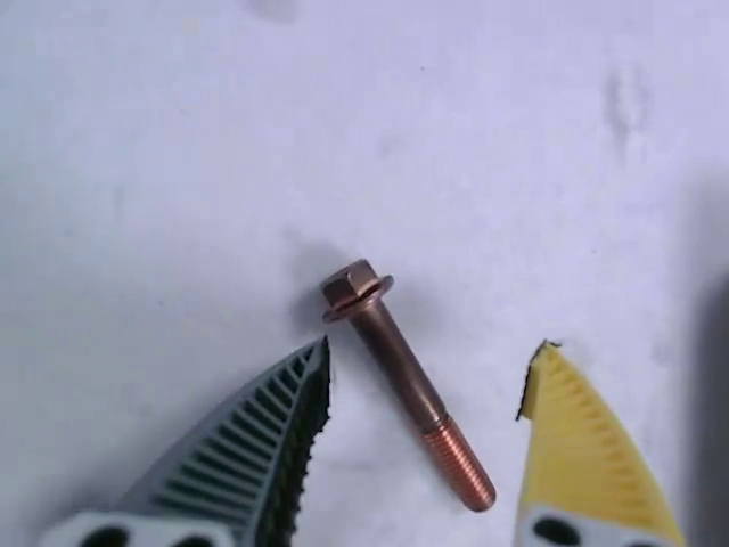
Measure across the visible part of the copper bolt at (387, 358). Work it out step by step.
True size ≈ 6.4 cm
Endpoints: (344, 269), (445, 478)
Size in the image = sqrt((445 - 344)^2 + (478 - 269)^2) = 232 px
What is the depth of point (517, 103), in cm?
15.6
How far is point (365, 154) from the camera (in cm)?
14.5
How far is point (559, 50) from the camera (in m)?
0.161
